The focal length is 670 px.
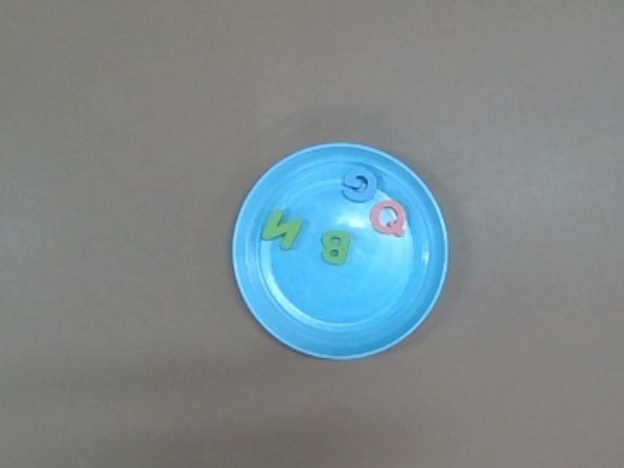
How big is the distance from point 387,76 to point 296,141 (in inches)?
4.16

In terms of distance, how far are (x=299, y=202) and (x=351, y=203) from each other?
49 millimetres

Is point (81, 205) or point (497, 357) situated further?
point (81, 205)

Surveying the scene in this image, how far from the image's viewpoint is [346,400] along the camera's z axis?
0.632 meters

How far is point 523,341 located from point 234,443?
296mm

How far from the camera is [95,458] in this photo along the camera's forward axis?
65.7cm

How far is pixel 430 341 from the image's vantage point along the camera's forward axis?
0.625 metres

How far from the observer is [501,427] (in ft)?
2.014

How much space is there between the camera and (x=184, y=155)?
2.165 ft

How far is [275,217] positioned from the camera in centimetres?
64.1

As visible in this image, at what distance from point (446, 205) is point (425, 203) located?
0.084 ft

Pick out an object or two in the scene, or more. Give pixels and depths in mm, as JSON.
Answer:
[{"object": "blue plate", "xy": [301, 298], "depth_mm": 636}]

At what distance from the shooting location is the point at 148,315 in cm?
65.8

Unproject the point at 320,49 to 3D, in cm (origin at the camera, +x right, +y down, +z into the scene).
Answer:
(1.0, -17.3, 64.8)

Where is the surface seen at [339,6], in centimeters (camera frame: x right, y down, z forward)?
(2.8, -21.2, 64.7)

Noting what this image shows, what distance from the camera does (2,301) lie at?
0.674 metres

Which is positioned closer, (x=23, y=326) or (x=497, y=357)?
(x=497, y=357)
